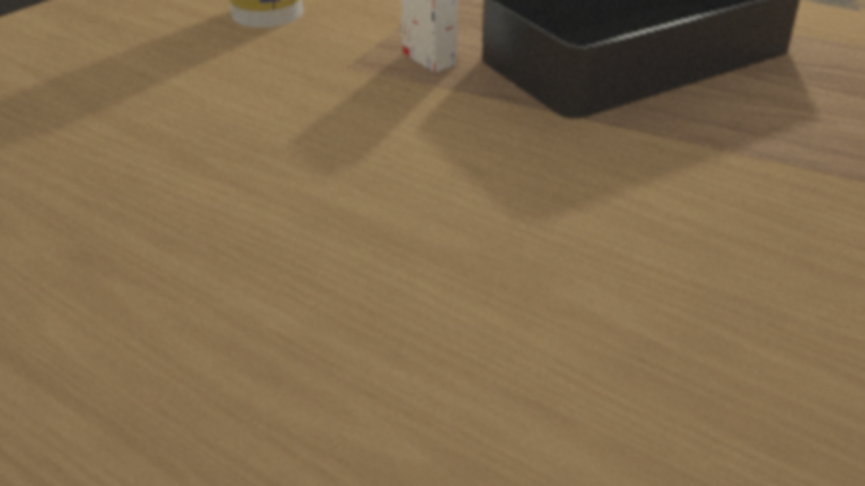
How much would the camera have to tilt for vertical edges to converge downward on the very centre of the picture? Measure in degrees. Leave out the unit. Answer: 53
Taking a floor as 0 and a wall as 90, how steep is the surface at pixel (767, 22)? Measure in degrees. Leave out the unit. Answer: 90
